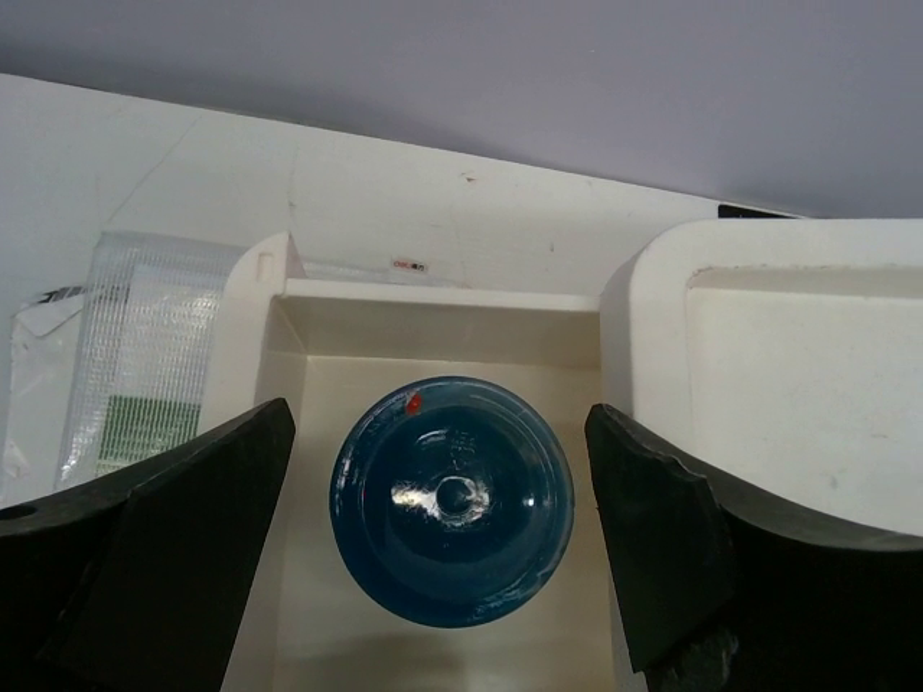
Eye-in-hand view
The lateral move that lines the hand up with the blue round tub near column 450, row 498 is 0.4 centimeters to the right.
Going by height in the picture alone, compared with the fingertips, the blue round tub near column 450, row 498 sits lower.
